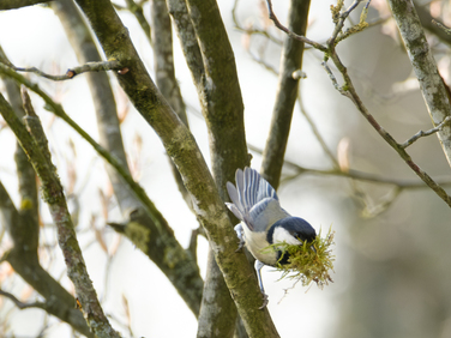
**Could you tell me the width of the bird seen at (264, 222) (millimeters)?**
Around 58 mm, I'd say.

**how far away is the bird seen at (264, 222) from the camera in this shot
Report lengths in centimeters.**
Maybe 103.1 cm.

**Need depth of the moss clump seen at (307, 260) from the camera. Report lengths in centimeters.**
Depth: 93.8 cm.

